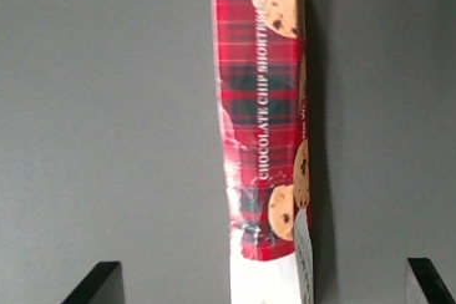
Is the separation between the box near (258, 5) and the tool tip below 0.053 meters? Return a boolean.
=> False
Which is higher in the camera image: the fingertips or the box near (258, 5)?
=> The box near (258, 5)
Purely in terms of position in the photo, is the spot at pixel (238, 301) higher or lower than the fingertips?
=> Lower
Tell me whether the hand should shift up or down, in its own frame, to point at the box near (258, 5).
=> Up
